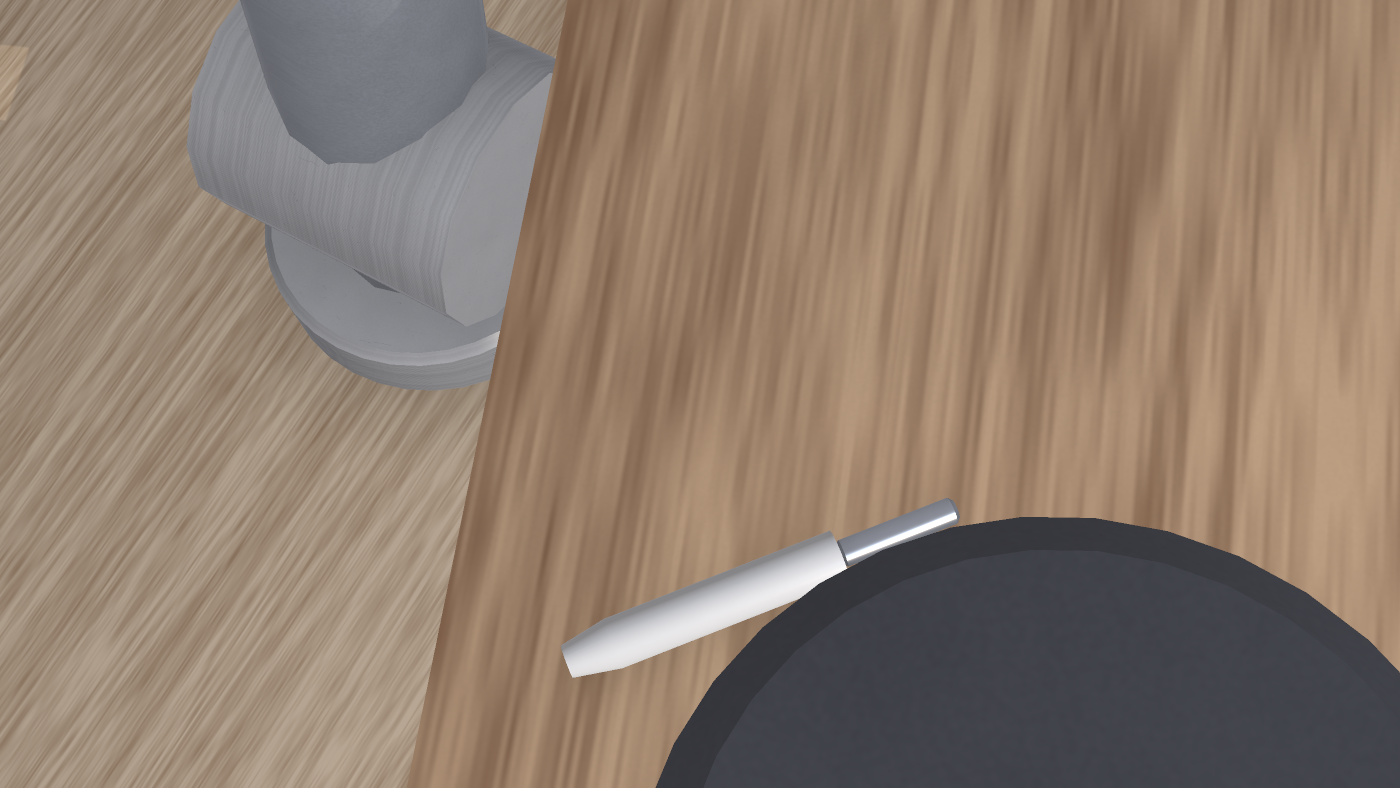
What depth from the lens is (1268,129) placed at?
0.970 ft

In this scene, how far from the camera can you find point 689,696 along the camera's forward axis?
0.883 ft

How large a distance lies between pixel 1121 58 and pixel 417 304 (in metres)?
0.524

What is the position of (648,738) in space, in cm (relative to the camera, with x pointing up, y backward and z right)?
(-4.8, -26.7, -0.7)

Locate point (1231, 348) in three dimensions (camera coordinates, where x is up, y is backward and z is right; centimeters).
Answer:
(0.7, -28.2, 7.9)

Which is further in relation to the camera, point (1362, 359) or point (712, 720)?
point (1362, 359)

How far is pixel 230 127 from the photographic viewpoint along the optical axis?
720mm

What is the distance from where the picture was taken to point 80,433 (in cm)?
82.1

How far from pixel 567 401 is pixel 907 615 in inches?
5.79

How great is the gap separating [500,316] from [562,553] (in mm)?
515

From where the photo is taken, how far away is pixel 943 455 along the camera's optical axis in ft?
0.918

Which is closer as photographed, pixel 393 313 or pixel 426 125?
pixel 426 125

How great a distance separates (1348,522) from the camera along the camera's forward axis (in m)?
0.271

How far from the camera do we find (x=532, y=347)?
0.292 metres

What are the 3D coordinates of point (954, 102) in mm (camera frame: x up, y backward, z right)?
(46, -302, 40)

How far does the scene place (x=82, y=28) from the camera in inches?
35.44

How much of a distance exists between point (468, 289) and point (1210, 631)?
60.6cm

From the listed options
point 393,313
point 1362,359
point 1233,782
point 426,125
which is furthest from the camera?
point 393,313

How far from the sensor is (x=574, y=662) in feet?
0.873

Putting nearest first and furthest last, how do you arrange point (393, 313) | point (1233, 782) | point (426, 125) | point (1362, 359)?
1. point (1233, 782)
2. point (1362, 359)
3. point (426, 125)
4. point (393, 313)

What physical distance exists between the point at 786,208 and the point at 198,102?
1.568 ft

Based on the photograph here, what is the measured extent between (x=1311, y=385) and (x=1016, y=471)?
45mm

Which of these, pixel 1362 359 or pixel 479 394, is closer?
pixel 1362 359
